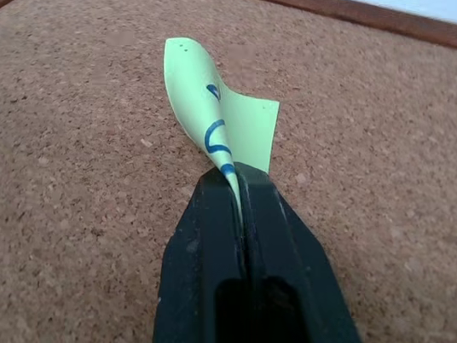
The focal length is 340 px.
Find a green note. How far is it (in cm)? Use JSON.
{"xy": [219, 115], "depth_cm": 9.6}
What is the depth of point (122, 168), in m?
0.110
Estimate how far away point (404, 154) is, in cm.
11.0
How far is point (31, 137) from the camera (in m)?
0.120
